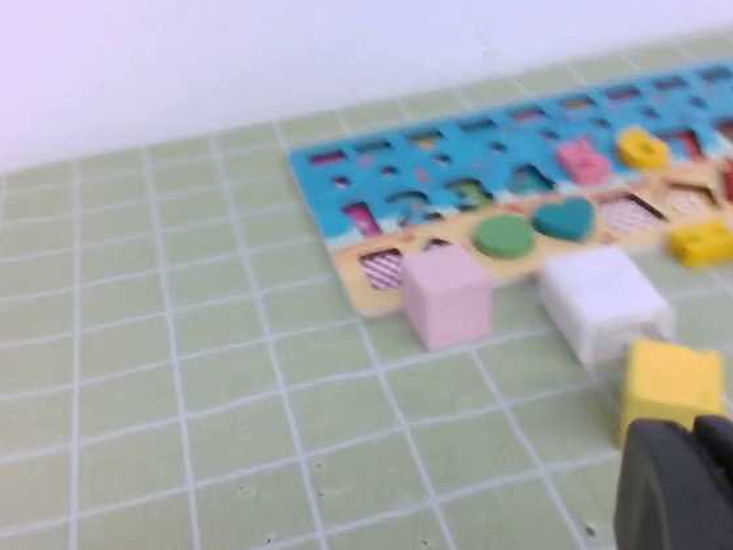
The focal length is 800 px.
- Work out how far point x=727, y=271 is from the camera's viewpoint.
[1] 224mm
[2] 429mm
- 2
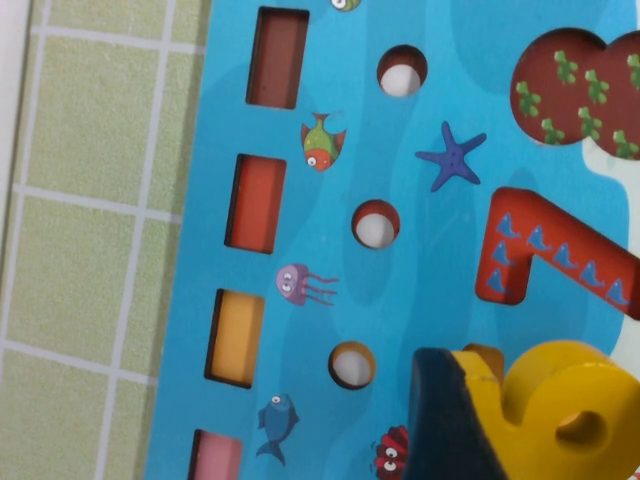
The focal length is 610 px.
- Work out how far point x=522, y=345 is from the camera's viewpoint.
[1] 141mm
[2] 285mm
- 1
